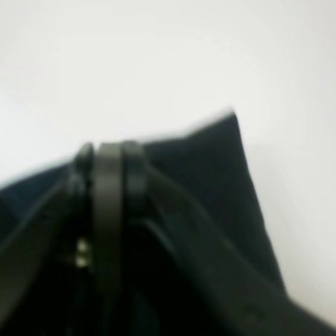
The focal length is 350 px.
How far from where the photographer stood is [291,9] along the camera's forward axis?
274 mm

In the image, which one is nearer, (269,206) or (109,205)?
(109,205)

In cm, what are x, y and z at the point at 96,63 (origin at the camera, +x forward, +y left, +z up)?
(27.9, 5.8, 8.3)

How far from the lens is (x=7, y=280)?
60 millimetres

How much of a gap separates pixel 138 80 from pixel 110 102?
26 millimetres

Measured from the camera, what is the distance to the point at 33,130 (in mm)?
266

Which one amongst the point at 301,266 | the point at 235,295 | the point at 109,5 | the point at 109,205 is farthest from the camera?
the point at 109,5

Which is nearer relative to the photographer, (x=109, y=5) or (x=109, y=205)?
(x=109, y=205)

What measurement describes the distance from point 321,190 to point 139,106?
131mm

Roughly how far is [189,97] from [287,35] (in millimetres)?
80

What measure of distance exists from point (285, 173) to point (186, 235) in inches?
6.56

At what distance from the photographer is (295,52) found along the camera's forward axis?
10.27 inches

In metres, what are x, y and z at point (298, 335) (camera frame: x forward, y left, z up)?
(0.056, -0.020, -0.026)

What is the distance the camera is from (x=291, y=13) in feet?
0.894

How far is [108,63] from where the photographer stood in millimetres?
278

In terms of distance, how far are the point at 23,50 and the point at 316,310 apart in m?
0.288

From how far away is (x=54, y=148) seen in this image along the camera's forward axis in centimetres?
25.7

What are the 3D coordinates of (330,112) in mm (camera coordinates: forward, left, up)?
(242, -100, 35)

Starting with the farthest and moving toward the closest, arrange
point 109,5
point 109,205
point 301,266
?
point 109,5, point 301,266, point 109,205

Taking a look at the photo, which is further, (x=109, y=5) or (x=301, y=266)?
(x=109, y=5)

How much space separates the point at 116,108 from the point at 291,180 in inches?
5.09

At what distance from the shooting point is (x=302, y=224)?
220mm

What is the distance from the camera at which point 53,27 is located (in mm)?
299
